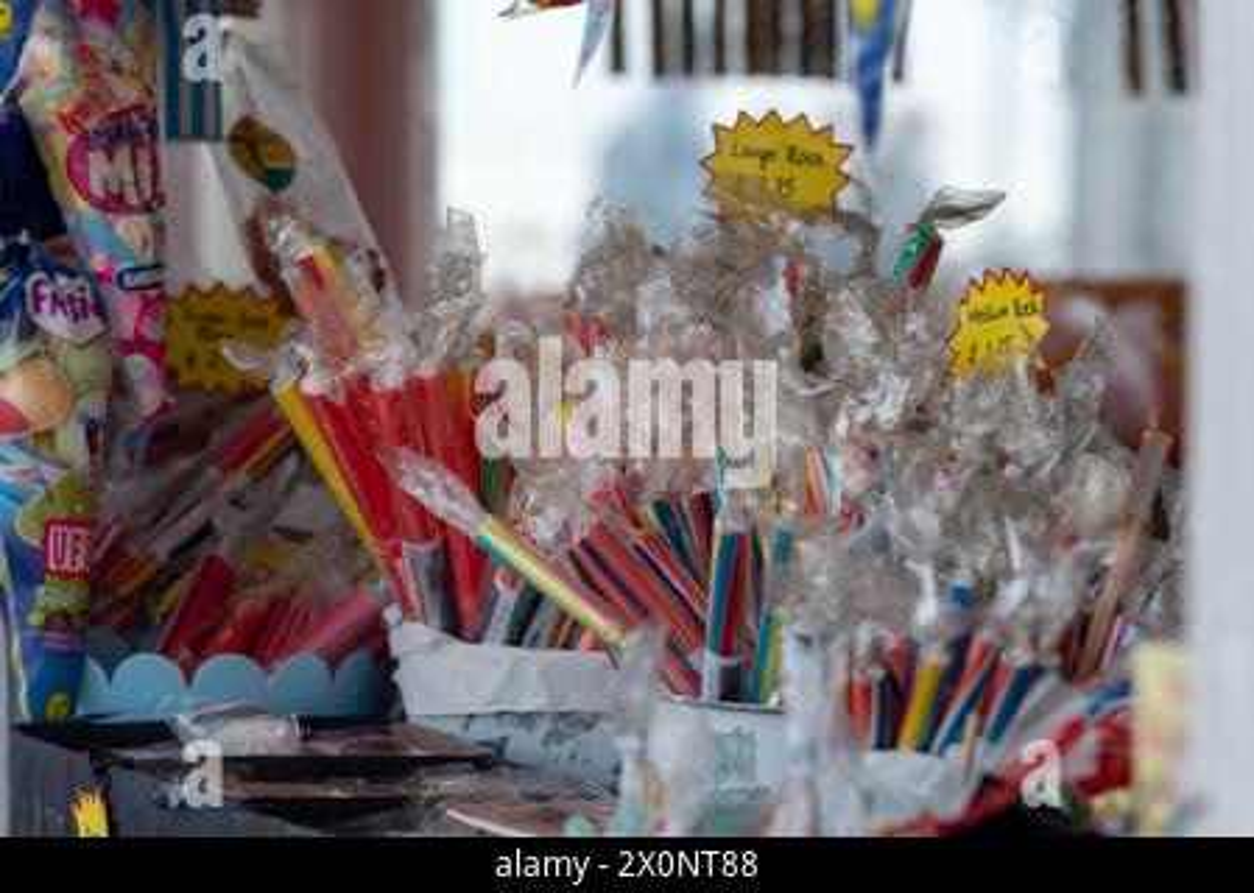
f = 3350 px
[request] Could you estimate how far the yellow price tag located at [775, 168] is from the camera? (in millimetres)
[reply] Its depth is about 1909 millimetres.
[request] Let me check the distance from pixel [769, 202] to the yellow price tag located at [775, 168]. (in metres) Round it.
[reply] It comes to 0.02 metres.
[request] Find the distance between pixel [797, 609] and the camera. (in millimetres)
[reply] Looks like 1516 millimetres.
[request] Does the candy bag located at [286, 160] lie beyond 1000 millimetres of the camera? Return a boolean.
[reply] true
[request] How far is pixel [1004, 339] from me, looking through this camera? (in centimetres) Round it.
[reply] It's about 179 centimetres away.
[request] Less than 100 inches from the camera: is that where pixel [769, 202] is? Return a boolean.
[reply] true
